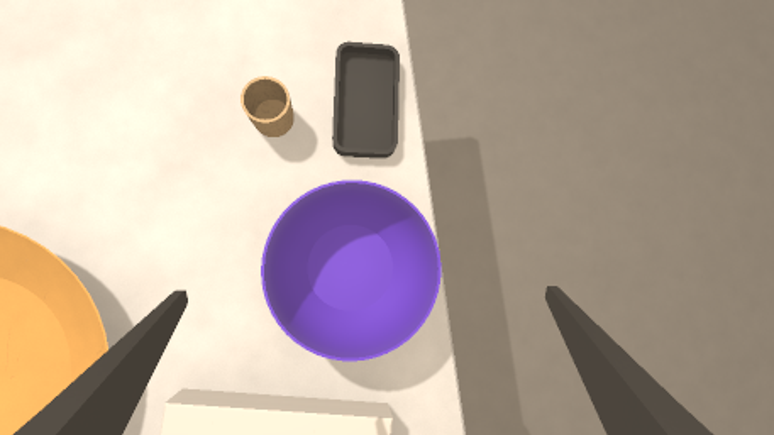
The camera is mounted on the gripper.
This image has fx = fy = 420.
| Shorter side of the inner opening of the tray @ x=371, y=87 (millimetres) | 40mm |
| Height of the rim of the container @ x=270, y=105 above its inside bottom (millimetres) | 33mm |
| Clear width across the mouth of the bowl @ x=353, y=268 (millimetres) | 101mm |
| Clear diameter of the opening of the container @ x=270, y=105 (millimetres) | 27mm |
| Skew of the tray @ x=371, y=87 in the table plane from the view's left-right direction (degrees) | 89 degrees |
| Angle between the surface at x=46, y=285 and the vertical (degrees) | 60 degrees |
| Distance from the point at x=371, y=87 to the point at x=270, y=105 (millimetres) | 76mm |
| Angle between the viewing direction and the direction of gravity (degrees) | 9 degrees |
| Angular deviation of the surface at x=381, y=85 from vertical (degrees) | 90 degrees |
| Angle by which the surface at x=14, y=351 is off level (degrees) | 0 degrees |
